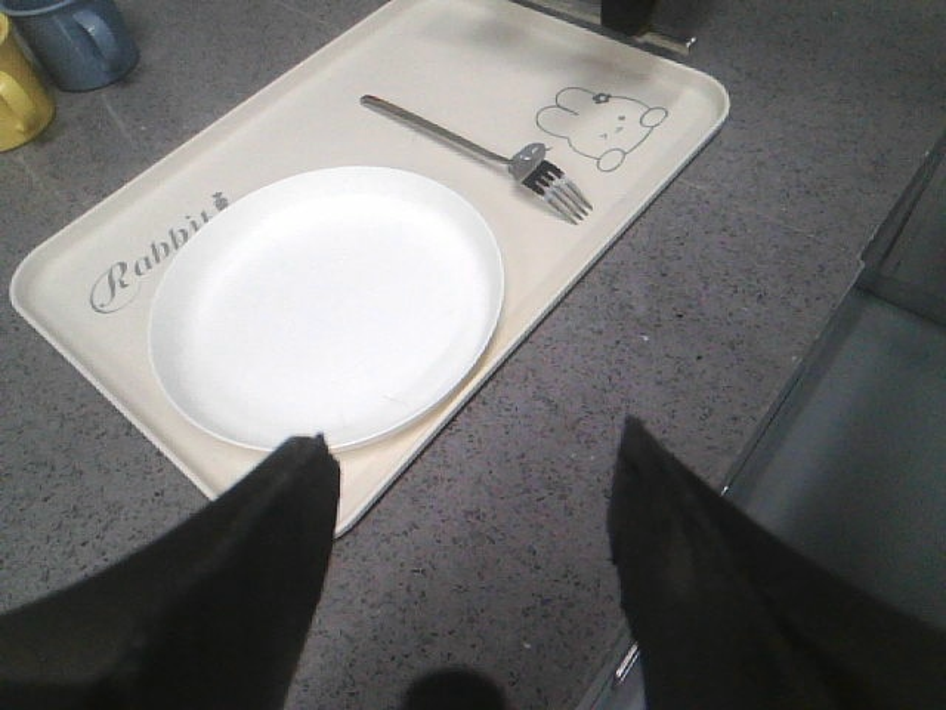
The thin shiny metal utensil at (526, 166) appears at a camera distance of 42.6 centimetres.
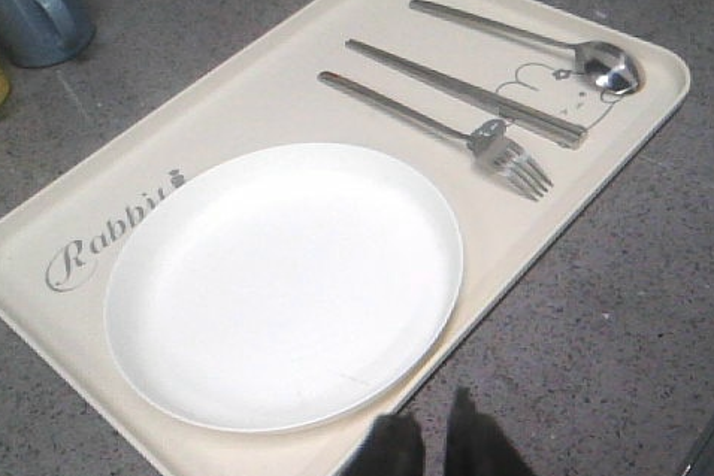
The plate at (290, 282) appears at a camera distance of 39.1 centimetres.
